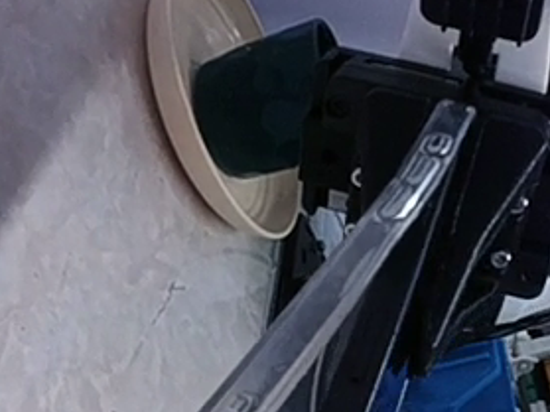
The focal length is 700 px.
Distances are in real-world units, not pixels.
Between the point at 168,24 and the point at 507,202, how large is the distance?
0.801 feet

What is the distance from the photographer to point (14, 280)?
0.24 metres

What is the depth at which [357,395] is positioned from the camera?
0.356 feet

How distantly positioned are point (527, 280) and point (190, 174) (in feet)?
0.71

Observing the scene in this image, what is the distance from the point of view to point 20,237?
253mm

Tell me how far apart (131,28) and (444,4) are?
0.24 m

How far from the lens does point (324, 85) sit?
0.754 ft

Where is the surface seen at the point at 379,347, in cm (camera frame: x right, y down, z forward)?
(1.8, 2.4, 11.7)

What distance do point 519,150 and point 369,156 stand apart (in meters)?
0.04

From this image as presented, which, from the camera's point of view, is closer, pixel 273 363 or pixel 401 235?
pixel 273 363

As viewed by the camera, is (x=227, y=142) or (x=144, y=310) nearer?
(x=144, y=310)

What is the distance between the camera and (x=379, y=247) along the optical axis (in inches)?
5.21

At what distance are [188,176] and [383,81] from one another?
0.690ft

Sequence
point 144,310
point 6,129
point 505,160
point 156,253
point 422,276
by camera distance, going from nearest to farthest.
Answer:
1. point 422,276
2. point 505,160
3. point 6,129
4. point 144,310
5. point 156,253

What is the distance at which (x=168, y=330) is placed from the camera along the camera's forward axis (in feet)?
1.11

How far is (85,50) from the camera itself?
332 millimetres

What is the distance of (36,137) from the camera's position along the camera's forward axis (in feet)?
0.91

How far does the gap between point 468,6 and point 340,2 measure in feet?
1.40

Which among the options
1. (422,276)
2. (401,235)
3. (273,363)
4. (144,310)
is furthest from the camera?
(144,310)

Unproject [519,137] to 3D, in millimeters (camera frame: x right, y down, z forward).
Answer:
(71, -20, 193)

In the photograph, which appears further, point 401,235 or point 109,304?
point 109,304

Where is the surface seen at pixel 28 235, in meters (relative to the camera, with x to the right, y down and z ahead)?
(-0.095, 0.012, 0.258)

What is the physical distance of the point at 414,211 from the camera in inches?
5.65
